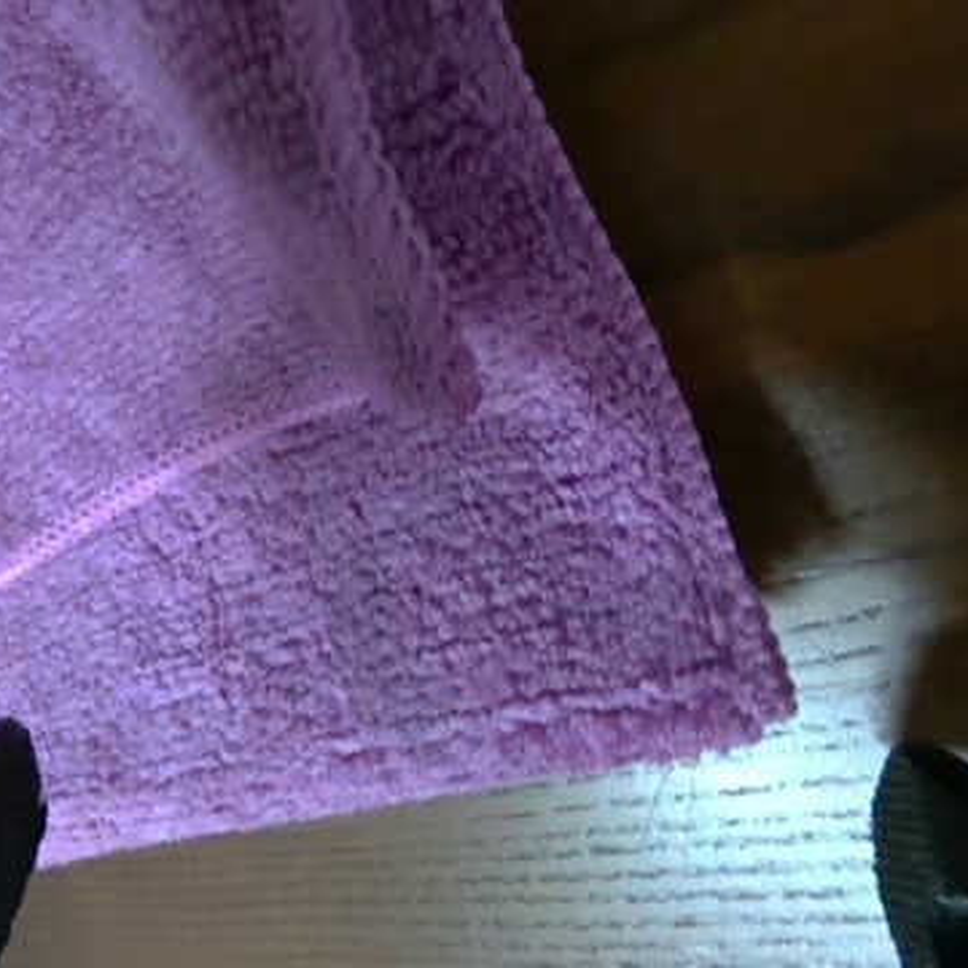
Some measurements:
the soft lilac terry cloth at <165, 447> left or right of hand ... left
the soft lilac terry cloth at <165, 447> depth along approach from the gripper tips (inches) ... 2
